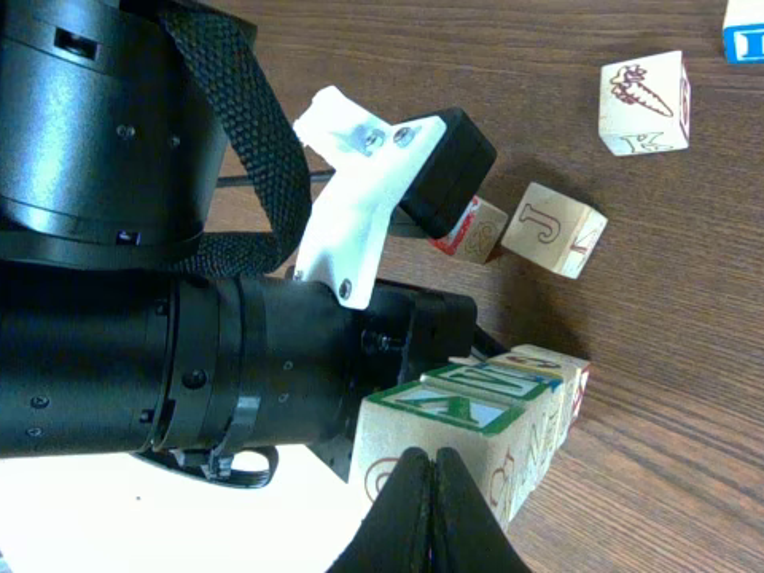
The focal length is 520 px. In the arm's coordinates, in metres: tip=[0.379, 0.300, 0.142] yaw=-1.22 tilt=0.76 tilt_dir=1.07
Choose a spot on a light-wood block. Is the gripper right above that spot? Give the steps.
Light-wood block: pixel (556, 228)
Spot straight below the gripper: (618, 403)
Offset right in the picture: about -0.016 m
Offset up in the picture: about 0.073 m
Picture right, in the arm's axes = (cos(yaw), sin(yaw)) = (cos(-1.22), sin(-1.22)) = (0.344, -0.939)
Picture up, in the arm's axes = (-sin(yaw), cos(yaw)) = (0.939, 0.344)
Move = offset right * picture right + offset up * picture up = -0.016 * (0.344, -0.939) + 0.073 * (0.939, 0.344) = (0.063, 0.040) m
New position = tip + move = (0.379, 0.300) + (0.063, 0.040) = (0.442, 0.340) m
Length of the move = sqrt(0.063^2 + 0.040^2) = 0.075 m
Lined up (within 0.02 m)? 0.075 >= 0.02, so no
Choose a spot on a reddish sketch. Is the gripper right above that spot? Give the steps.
Reddish sketch: pixel (634, 94)
Spot straight below the gripper: (618, 403)
Offset right in the picture: about 0.018 m
Offset up in the picture: about 0.124 m
Picture right, in the arm's axes = (cos(yaw), sin(yaw)) = (cos(-1.22), sin(-1.22)) = (0.344, -0.939)
Picture up, in the arm's axes = (-sin(yaw), cos(yaw)) = (0.939, 0.344)
Move = offset right * picture right + offset up * picture up = 0.018 * (0.344, -0.939) + 0.124 * (0.939, 0.344) = (0.123, 0.026) m
New position = tip + move = (0.379, 0.300) + (0.123, 0.026) = (0.502, 0.326) m
Length of the move = sqrt(0.123^2 + 0.026^2) = 0.126 m
Lined up (within 0.02 m)? 0.126 >= 0.02, so no
